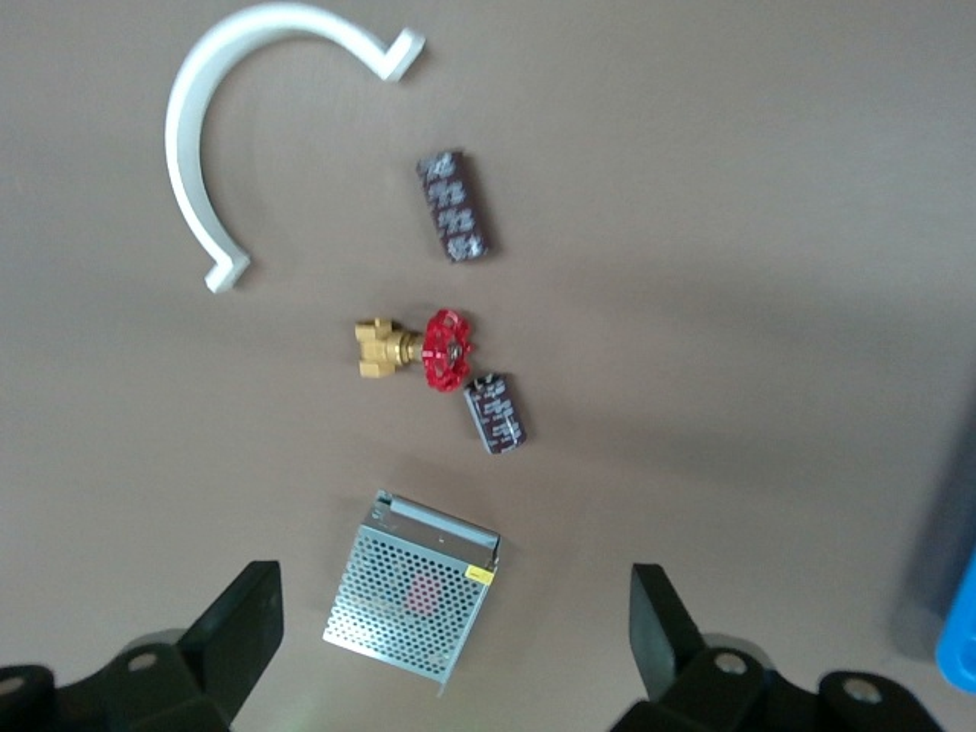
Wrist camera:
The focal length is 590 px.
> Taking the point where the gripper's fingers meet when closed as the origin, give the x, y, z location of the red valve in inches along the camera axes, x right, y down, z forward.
(-0.7, -3.2, 7.6)
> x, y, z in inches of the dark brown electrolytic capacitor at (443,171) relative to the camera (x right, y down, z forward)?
(-1.1, -4.5, 13.3)
